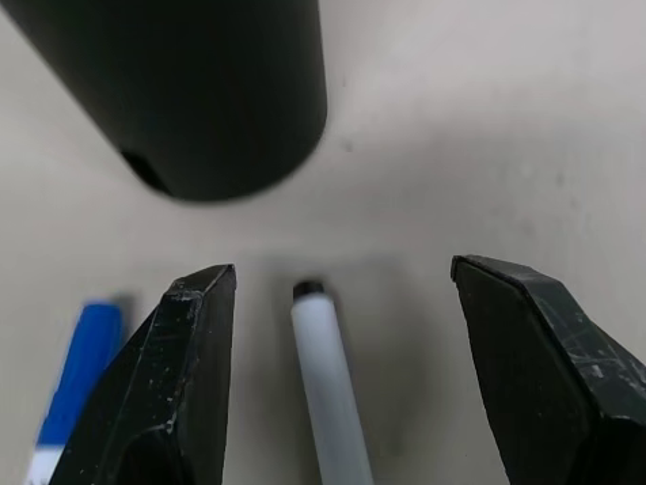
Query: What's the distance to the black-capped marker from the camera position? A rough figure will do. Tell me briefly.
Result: Depth: 11 cm.
